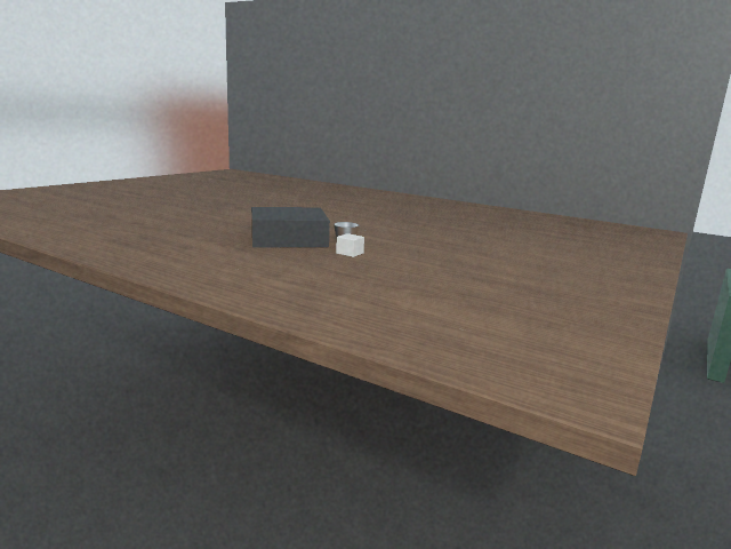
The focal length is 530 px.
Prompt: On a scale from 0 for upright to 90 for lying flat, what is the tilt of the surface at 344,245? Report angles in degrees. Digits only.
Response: 1

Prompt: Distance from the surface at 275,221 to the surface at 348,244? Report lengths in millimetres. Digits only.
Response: 142

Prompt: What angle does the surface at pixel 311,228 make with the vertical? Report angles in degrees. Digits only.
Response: 0

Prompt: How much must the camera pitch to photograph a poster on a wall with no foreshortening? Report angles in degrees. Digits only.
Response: 17

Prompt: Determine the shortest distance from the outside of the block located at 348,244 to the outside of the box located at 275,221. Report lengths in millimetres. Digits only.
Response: 36

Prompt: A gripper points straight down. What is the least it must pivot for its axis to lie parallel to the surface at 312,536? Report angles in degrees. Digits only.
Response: 90

